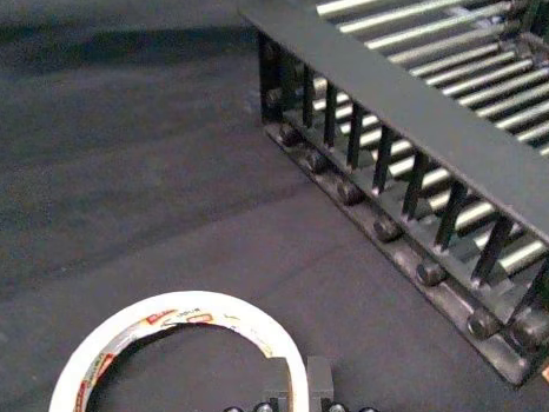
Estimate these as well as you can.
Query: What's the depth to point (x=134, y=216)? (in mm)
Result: 263 mm
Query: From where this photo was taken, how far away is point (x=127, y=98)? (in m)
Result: 0.361 m
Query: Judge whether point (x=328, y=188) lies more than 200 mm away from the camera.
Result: yes
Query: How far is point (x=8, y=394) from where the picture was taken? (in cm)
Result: 18.7 cm
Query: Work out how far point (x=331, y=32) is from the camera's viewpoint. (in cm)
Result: 22.2 cm
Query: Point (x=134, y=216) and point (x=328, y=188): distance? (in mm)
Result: 111 mm
